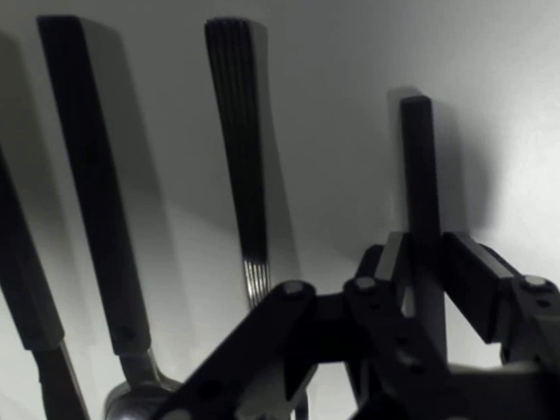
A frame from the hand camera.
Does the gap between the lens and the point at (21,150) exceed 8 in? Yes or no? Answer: no
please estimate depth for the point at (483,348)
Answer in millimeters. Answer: Close to 181 mm.
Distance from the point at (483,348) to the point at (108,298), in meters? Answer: That's roughly 0.144 m.
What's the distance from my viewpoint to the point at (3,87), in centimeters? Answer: The point at (3,87) sits about 14.9 cm away.
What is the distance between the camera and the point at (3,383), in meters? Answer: I'd say 0.199 m.
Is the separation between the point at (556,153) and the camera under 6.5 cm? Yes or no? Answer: no
